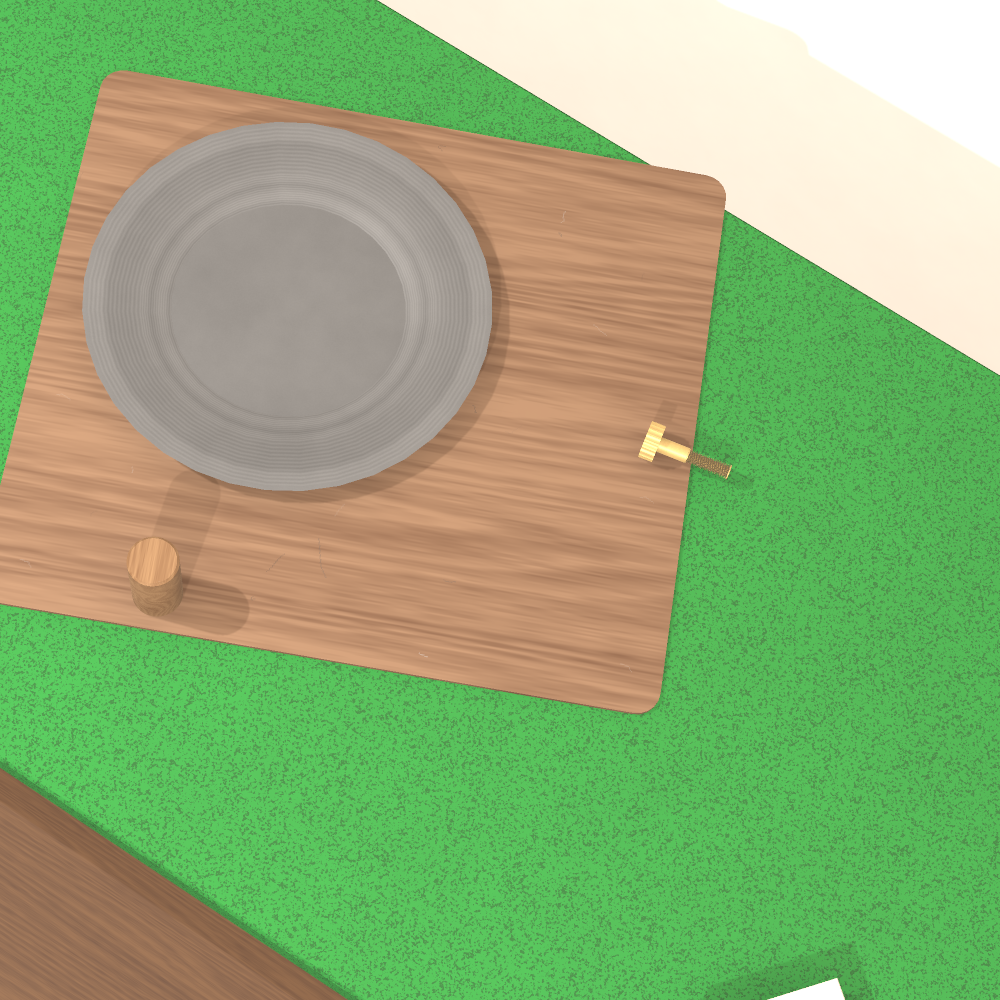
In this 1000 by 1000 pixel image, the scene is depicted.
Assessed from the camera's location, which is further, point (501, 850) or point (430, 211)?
point (430, 211)

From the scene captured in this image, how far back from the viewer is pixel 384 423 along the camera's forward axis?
1.44 meters

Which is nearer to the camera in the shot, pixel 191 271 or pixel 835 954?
pixel 835 954

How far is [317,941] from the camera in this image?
1.33m

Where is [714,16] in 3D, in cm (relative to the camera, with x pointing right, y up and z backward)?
(16.8, 37.9, -182.6)

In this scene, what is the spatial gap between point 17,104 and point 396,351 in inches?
11.81

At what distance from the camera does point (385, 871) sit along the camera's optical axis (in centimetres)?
135.0

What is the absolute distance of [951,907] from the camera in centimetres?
137.3

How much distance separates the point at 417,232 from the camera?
1486mm

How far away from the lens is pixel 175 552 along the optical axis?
4.408ft

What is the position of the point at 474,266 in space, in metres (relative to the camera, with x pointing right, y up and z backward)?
(-0.016, 0.148, -1.476)

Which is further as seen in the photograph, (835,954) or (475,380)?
(475,380)

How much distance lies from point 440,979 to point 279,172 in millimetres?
522

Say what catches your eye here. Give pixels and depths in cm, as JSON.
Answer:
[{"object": "cylinder", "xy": [155, 576], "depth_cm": 133.7}]

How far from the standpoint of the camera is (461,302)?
1.47m

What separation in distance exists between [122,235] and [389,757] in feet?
1.22

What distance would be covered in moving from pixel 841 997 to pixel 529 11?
0.97 metres

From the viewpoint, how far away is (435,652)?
55.02 inches
